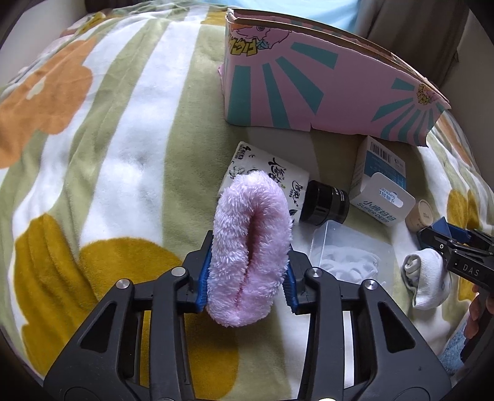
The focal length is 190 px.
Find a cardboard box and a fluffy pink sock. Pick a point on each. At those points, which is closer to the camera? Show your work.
Cardboard box: at (378, 188), depth ≈ 14.4 cm
Fluffy pink sock: at (253, 221), depth ≈ 8.6 cm
Comparison: 8.6 < 14.4
Answer: fluffy pink sock
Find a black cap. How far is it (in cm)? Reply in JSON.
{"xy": [324, 202], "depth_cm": 13.6}
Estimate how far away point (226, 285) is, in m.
0.077
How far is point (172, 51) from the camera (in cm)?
22.8
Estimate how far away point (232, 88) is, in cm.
14.7
